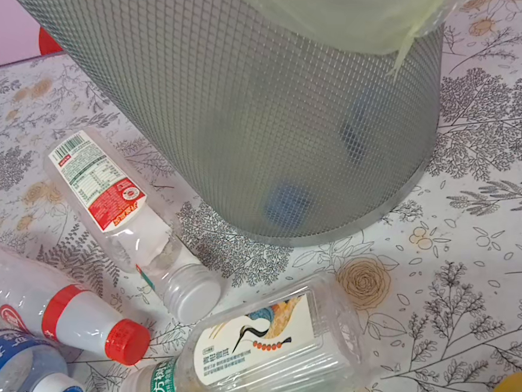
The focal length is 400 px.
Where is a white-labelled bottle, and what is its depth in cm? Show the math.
Location: (106, 192)
Opposite edges: (103, 250), (154, 210)
Size in pixels = √((154 - 103)² + (250 - 210)²) = 65 px
Real size ≈ 5.2 cm
Depth = focal length · real size / size in pixels = 400 · 5.2 / 65 = 32.0 cm
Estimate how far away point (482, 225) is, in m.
0.278
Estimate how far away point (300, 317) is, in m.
0.218
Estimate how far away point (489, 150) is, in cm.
30.2
